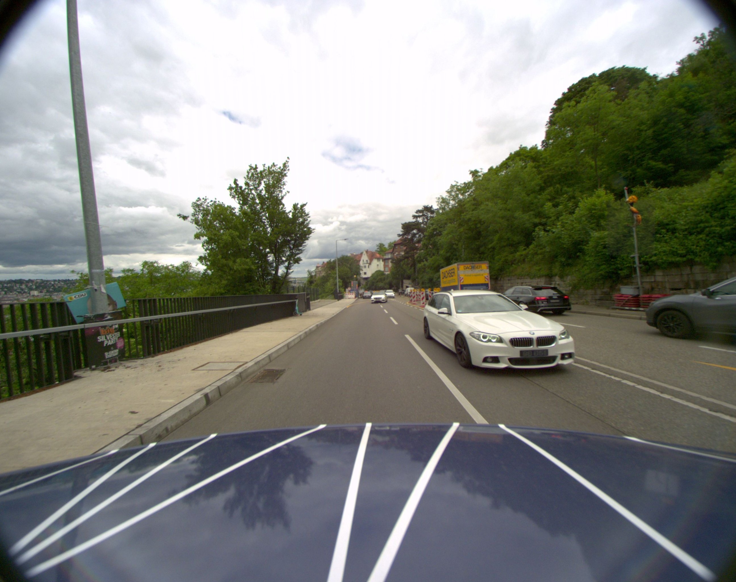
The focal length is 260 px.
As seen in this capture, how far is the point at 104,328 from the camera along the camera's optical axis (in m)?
4.96

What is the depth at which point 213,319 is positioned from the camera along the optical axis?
821 centimetres

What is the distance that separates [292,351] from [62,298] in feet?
98.5

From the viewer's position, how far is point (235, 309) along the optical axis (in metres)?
9.55

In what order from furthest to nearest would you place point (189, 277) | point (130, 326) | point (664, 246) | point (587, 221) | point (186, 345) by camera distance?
point (189, 277) → point (587, 221) → point (664, 246) → point (186, 345) → point (130, 326)

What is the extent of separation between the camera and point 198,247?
11522 mm

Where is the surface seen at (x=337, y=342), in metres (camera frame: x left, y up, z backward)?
(1.06, -1.61, -8.60)

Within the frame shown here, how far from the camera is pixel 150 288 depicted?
946 inches

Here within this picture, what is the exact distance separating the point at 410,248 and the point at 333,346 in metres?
59.6

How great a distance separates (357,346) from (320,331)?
3.77m

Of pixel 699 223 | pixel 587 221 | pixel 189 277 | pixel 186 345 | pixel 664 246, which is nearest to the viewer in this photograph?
pixel 186 345

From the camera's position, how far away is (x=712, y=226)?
8489mm

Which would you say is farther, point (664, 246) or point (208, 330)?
point (664, 246)

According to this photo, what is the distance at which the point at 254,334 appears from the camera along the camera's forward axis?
9550 millimetres

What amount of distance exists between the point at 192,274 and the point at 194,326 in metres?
29.2

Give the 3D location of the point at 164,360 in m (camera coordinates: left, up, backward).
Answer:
(4.80, -1.56, -6.07)

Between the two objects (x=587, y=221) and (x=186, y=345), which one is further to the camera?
(x=587, y=221)

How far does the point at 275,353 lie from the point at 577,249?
18.2 m

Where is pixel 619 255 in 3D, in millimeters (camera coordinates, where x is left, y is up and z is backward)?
(-11567, 1755, -11947)

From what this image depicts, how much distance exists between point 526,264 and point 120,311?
23385 millimetres

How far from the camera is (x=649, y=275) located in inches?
430

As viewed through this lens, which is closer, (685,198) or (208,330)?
(208,330)

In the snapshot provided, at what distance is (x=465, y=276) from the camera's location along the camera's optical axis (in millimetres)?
20829
